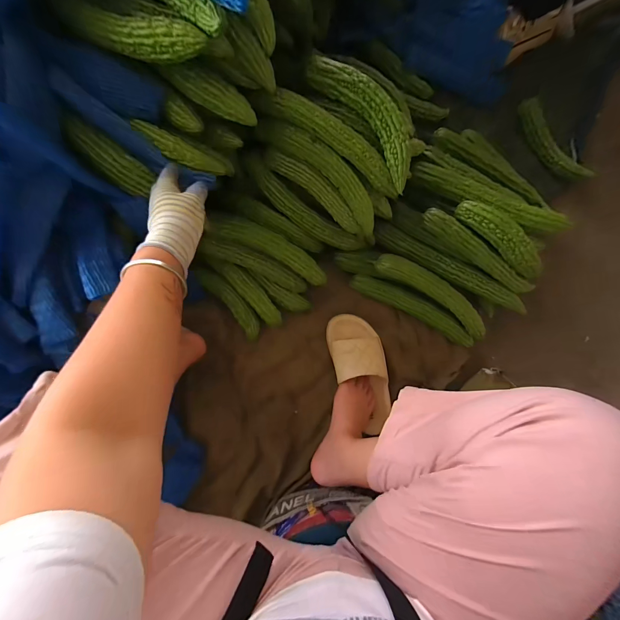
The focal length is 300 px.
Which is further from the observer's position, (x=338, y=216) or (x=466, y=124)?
(x=466, y=124)

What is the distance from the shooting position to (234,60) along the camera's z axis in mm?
424

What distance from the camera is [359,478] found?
475 mm

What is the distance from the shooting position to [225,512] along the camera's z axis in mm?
586

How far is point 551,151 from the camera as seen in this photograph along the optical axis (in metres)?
0.66

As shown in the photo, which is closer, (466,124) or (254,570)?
(254,570)

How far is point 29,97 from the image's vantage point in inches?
15.24

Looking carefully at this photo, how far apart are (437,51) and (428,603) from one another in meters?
0.94

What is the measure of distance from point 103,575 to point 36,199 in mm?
468

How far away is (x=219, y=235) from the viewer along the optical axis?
55.7 cm

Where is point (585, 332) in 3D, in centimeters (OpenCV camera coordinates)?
(62.3, 5.2, 67.9)

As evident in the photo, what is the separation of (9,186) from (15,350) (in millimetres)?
252

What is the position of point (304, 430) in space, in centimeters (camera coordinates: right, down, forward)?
(-1.1, 24.8, 61.8)

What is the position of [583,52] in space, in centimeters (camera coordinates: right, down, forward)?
(61.3, -57.7, 67.1)

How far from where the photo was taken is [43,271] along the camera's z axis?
0.44 m

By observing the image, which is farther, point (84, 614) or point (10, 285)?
point (10, 285)

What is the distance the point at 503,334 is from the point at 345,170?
1.549ft

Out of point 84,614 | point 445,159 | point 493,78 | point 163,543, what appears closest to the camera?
point 84,614

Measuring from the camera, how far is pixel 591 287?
2.294ft

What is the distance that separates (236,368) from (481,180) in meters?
0.60

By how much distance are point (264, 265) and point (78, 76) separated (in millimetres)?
364

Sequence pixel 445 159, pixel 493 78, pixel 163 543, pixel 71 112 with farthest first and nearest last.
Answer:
pixel 493 78 → pixel 445 159 → pixel 71 112 → pixel 163 543

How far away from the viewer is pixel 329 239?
59.5 centimetres
